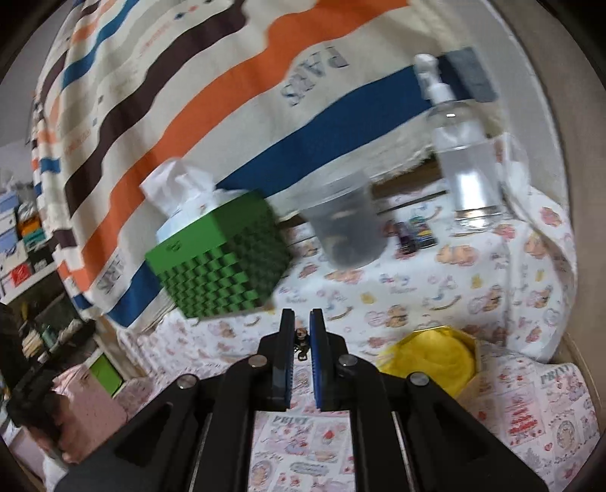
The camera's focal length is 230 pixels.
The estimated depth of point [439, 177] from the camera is 28.6 centimetres.
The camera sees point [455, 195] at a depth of 22.8 centimetres.
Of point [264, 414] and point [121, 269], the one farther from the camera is point [121, 269].
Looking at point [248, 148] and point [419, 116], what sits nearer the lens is point [419, 116].
